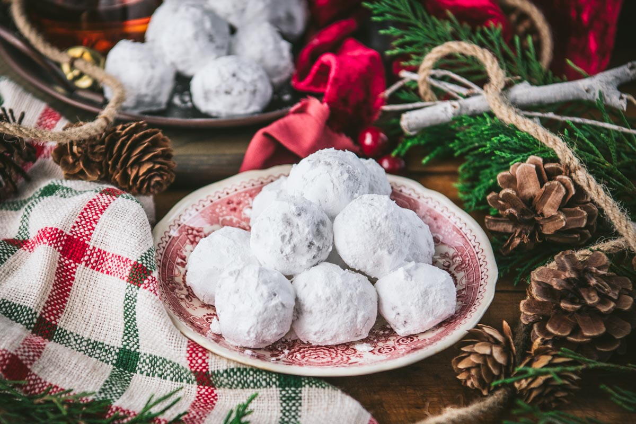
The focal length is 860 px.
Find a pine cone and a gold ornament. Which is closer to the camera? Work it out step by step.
Pine cone: pixel (540, 206), depth ≈ 44.4 cm
Gold ornament: pixel (76, 72), depth ≈ 56.4 cm
Depths: 44.4 < 56.4
Answer: pine cone
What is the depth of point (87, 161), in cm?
47.0
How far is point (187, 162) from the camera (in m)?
0.538
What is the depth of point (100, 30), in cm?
57.8
